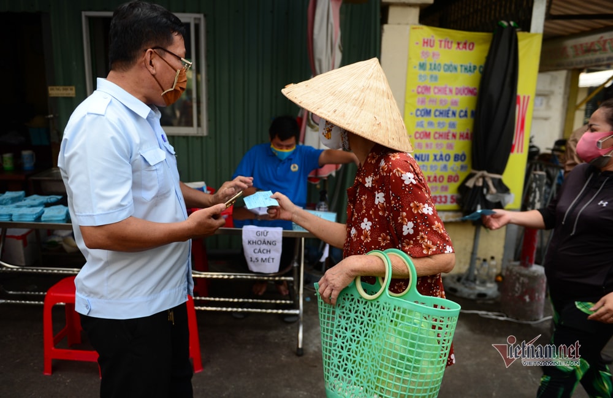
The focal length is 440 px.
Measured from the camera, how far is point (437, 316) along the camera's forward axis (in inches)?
53.6

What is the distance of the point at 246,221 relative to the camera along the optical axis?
3771 mm

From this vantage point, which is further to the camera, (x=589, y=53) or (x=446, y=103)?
(x=589, y=53)

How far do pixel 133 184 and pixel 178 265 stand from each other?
0.44 metres

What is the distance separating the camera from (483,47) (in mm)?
4695

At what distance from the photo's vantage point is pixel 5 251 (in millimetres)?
5062

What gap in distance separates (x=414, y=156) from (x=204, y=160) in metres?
2.51

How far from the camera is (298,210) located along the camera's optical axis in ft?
7.32

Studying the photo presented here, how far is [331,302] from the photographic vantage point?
5.10 ft

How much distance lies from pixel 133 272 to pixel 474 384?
2765 millimetres

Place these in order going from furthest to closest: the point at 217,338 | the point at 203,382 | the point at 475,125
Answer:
the point at 475,125
the point at 217,338
the point at 203,382

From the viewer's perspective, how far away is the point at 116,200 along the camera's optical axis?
1538 millimetres

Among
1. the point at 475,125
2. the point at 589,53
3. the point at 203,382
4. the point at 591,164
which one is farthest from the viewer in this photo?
the point at 589,53

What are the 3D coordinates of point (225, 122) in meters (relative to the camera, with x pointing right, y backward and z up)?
(-0.99, -5.36, 0.93)

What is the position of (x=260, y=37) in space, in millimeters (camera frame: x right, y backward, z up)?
(-536, -5145, 1899)

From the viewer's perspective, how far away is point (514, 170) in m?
4.96

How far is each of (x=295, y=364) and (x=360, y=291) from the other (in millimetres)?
2242

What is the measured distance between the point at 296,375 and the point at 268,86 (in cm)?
334

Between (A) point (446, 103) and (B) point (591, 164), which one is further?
(A) point (446, 103)

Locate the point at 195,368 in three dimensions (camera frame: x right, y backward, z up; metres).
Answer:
(-0.84, -3.33, -1.29)

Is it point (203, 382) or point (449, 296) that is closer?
point (203, 382)

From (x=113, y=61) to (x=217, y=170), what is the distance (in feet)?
12.3

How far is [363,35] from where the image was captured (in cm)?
509
